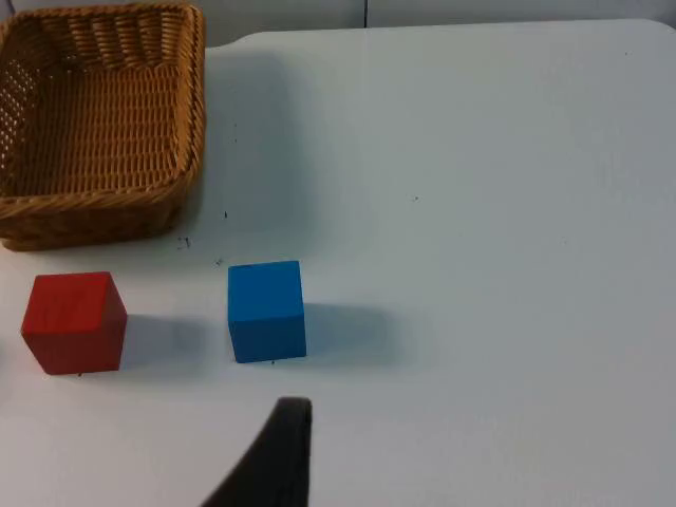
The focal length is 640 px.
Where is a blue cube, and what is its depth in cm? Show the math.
Position in the image: (266, 314)
Edges: (261, 264), (270, 359)
Size in pixels = √((270 - 261)² + (359 - 264)²) = 95 px
True size ≈ 6.6 cm
Depth = focal length × true size / size in pixels = 640 × 6.6 / 95 = 44.5 cm
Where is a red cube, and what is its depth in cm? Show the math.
Position in the image: (74, 326)
Edges: (22, 326), (125, 321)
Size in pixels = √((125 - 22)² + (326 - 321)²) = 103 px
True size ≈ 7.0 cm
Depth = focal length × true size / size in pixels = 640 × 7.0 / 103 = 43.5 cm
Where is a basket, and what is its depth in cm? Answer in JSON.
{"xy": [101, 83], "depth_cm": 66.7}
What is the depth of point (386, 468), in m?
0.401
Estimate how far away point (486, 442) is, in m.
0.412
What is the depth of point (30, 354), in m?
0.457
